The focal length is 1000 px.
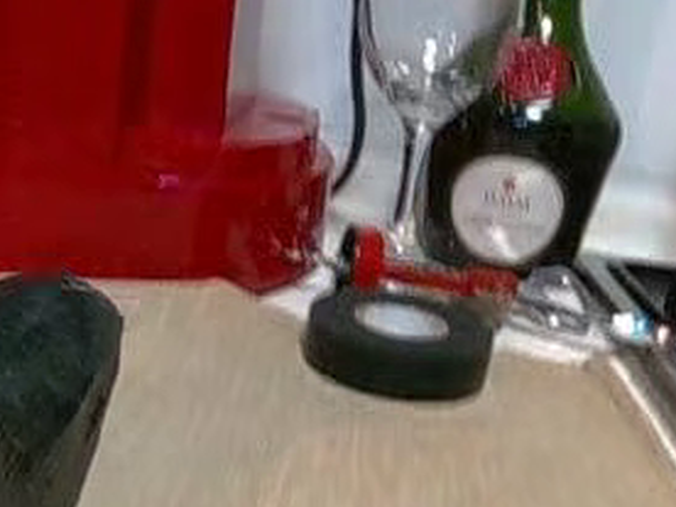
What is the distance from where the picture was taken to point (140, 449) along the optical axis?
26.9 centimetres

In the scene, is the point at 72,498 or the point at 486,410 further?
the point at 486,410

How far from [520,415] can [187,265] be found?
14.7cm

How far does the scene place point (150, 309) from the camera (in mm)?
368

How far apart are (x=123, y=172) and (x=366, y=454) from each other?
16.5 cm

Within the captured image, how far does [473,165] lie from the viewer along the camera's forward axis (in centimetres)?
47.3

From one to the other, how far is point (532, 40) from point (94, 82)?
212 mm

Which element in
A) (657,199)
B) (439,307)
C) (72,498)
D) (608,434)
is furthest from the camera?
(657,199)

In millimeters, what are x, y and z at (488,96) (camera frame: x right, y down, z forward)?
(72, -75, 467)

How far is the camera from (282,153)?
41.9 centimetres

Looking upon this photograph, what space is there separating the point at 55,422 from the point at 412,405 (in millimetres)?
252

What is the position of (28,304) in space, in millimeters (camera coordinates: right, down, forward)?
(-27, 5, 86)

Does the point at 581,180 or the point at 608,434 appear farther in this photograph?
the point at 581,180

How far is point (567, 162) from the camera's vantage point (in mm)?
470

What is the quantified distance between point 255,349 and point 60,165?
113mm

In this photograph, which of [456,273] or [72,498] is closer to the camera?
[72,498]

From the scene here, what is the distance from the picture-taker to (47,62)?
38.0 cm

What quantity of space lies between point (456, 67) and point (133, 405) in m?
0.237

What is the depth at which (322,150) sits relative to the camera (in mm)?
477

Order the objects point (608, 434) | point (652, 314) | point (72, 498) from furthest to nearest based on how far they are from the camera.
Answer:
point (652, 314) → point (608, 434) → point (72, 498)

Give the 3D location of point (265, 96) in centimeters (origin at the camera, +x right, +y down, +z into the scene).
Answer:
(-4.0, -8.7, 54.2)

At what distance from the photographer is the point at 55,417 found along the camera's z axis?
3.15 inches

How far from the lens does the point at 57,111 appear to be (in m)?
0.383
